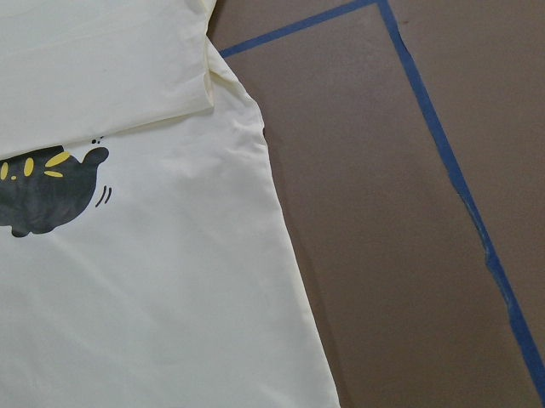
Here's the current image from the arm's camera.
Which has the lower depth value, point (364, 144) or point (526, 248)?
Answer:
Point (526, 248).
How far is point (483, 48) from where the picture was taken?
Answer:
32.3 centimeters.
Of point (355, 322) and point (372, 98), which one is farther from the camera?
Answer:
Point (372, 98).
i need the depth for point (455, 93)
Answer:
31.7 centimeters.
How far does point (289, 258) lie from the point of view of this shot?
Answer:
30.5 centimeters.
